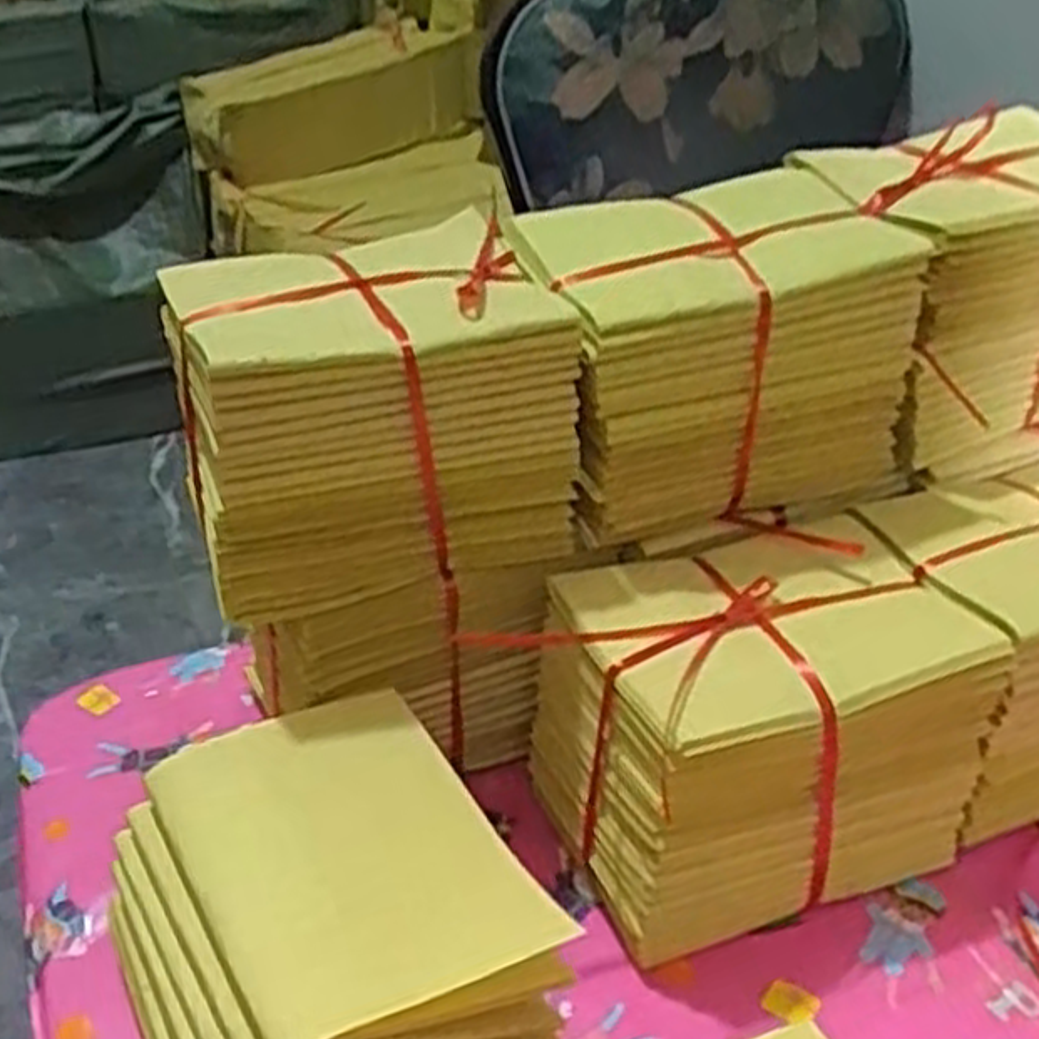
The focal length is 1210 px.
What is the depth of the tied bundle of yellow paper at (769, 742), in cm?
55.6
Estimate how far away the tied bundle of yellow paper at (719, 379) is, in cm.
58.6
